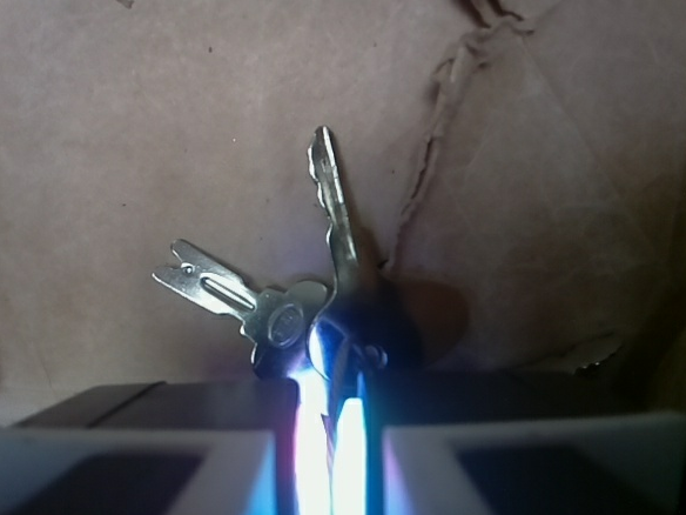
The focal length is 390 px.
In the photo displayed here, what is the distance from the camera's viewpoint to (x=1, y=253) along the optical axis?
69 mm

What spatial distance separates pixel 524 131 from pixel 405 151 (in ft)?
0.072

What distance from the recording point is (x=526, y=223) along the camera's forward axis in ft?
0.253

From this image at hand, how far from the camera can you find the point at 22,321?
0.073m

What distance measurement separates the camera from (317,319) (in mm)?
76

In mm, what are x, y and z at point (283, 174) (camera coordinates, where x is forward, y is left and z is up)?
(71, 11, 15)

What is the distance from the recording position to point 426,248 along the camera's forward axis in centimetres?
7.7

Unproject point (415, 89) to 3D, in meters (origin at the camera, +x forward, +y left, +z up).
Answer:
(0.069, -0.013, 0.030)

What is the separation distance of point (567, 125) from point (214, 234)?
0.069m

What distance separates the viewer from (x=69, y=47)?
0.061 m

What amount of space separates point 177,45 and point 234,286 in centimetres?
4.4

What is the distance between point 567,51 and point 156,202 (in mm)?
79

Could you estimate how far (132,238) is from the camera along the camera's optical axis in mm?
72

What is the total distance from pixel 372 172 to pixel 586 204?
42mm

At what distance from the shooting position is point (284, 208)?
7.3 centimetres

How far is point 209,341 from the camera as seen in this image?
0.257ft

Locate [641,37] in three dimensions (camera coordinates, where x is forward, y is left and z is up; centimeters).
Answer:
(6.7, -5.5, 4.0)
